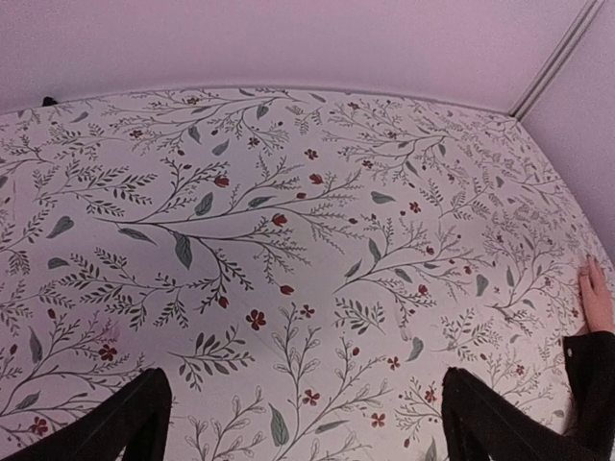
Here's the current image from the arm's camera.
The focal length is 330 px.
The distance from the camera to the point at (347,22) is 41.6 centimeters.
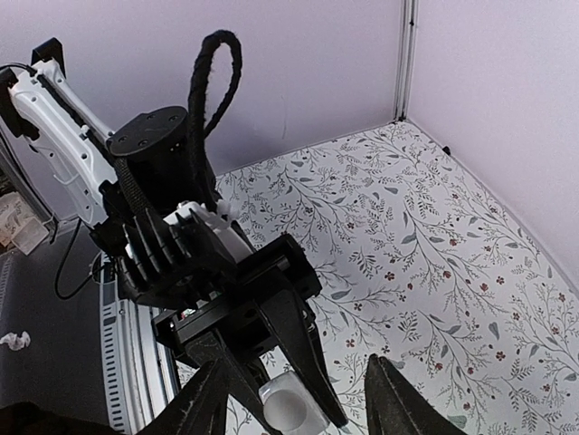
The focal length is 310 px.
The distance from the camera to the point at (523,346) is 37.2 centimeters.
